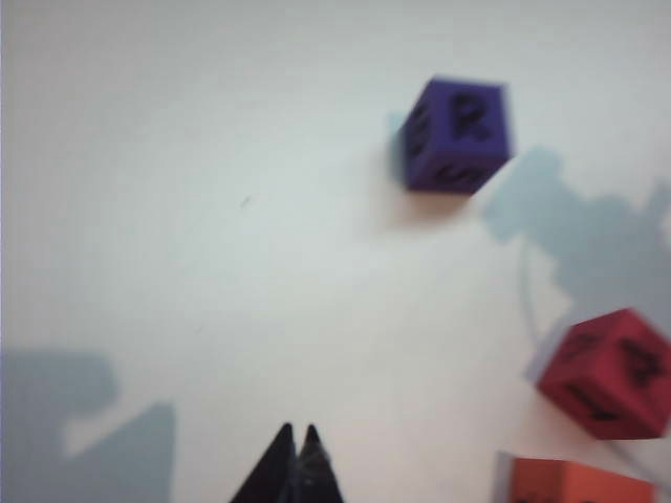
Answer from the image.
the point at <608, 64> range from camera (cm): 39.8
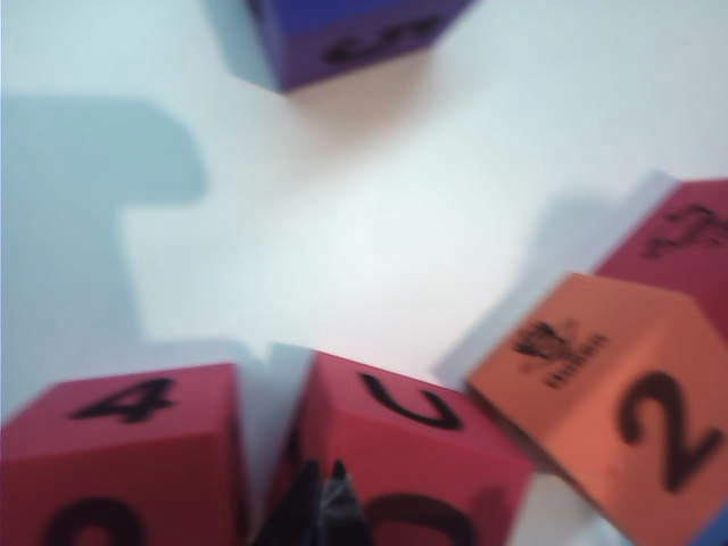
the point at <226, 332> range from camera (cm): 15.6
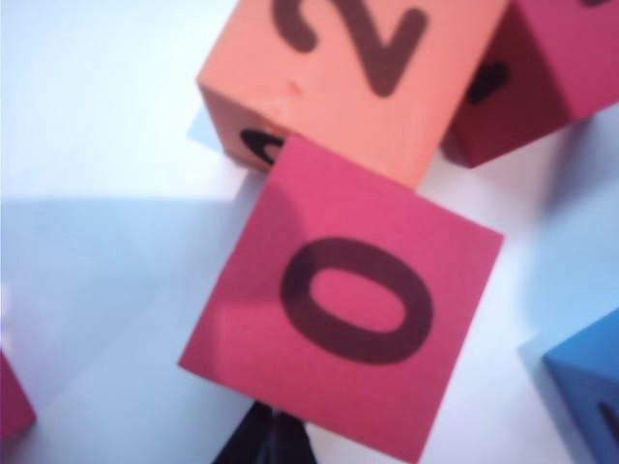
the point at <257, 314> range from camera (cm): 8.3
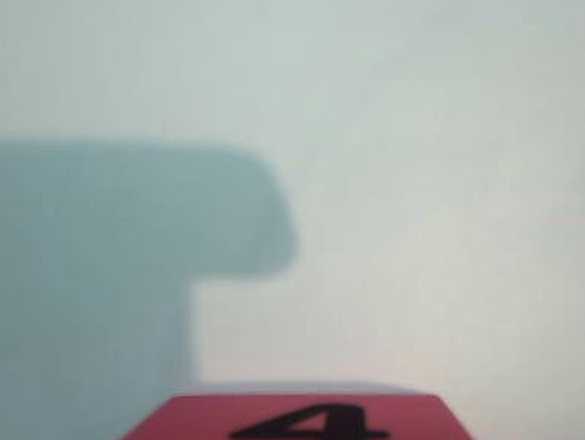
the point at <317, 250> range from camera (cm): 13.2
